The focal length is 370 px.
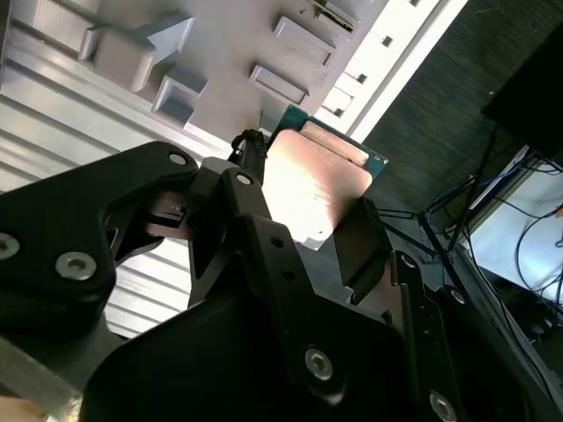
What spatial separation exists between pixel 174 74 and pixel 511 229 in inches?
54.26

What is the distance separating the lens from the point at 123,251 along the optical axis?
99 mm

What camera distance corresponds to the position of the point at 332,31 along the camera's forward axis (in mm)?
326

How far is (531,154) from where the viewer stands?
103.2 centimetres

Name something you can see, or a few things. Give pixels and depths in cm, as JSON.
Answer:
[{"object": "grey holder tray", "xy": [218, 52], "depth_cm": 33.7}, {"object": "cpu", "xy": [316, 185], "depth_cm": 14.8}]

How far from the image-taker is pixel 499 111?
1.145 meters

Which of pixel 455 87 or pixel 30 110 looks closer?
pixel 30 110

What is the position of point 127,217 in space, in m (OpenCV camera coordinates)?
(-0.039, 0.002, 0.092)

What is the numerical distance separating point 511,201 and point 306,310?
4.653ft

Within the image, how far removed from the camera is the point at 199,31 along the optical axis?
328 mm

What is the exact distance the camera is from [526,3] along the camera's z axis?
1.034m

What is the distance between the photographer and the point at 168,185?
9.9cm

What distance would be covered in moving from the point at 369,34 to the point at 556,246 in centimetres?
144.6

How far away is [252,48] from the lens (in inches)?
13.21

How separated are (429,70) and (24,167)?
112.1 centimetres

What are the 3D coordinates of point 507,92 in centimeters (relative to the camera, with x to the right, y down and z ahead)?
(71.6, -37.6, 114.2)

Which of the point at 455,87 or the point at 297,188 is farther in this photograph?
the point at 455,87

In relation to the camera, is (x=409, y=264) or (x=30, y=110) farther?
(x=30, y=110)
